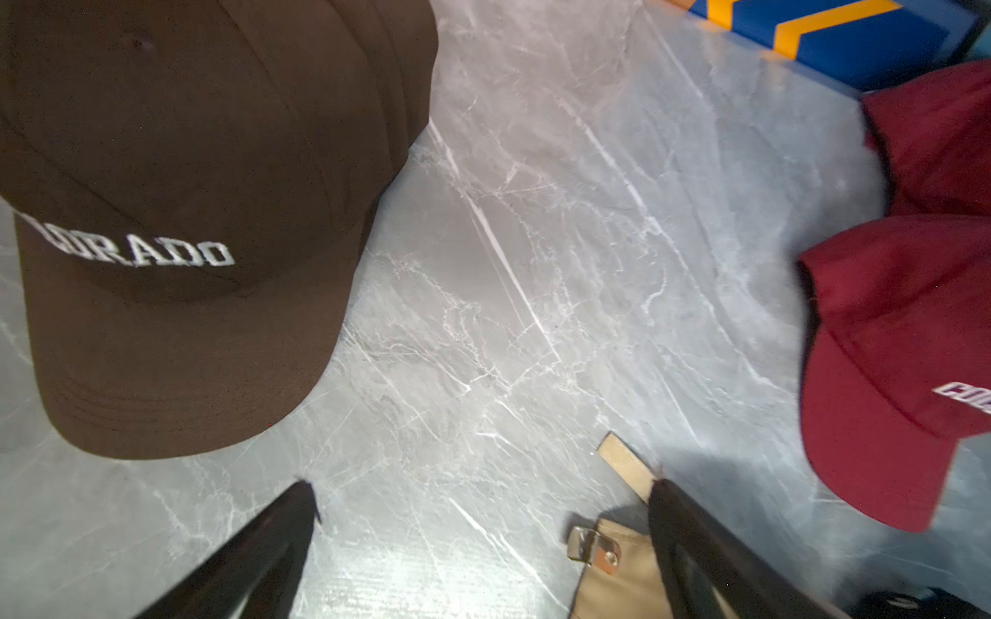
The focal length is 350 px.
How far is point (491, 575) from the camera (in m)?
0.223
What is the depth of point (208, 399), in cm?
18.2
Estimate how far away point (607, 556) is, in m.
0.228
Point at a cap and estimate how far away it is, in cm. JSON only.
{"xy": [896, 388], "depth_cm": 26.3}
